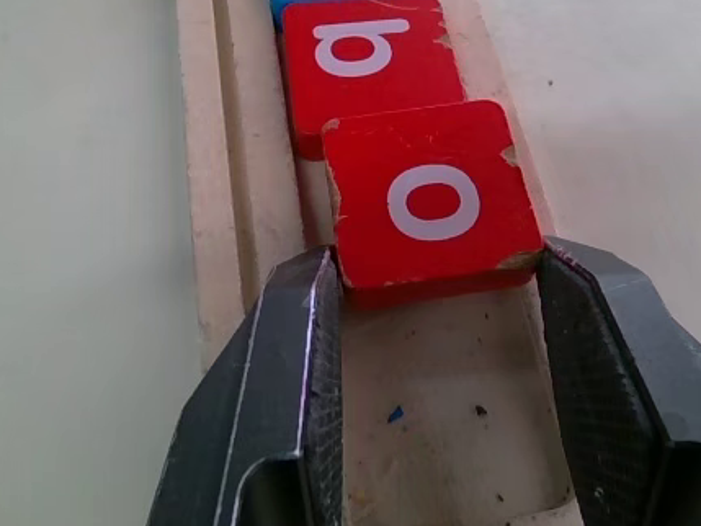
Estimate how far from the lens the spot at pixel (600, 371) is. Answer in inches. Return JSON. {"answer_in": 2.8}
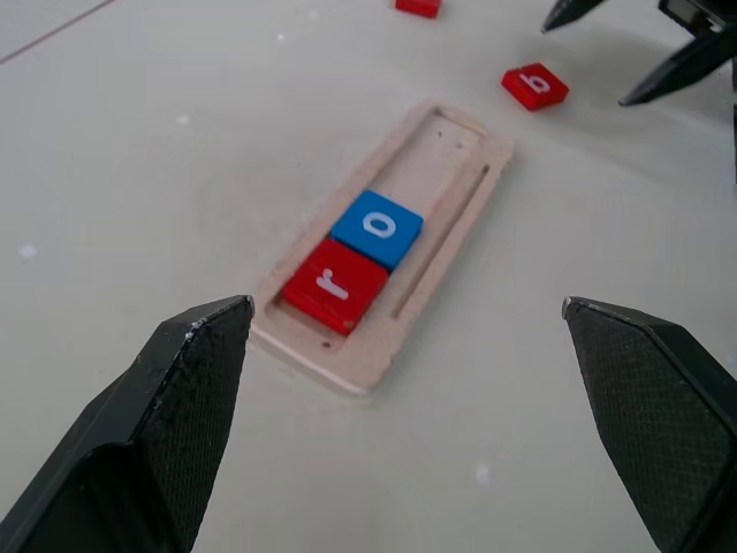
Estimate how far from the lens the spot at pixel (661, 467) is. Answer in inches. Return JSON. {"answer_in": 2.7}
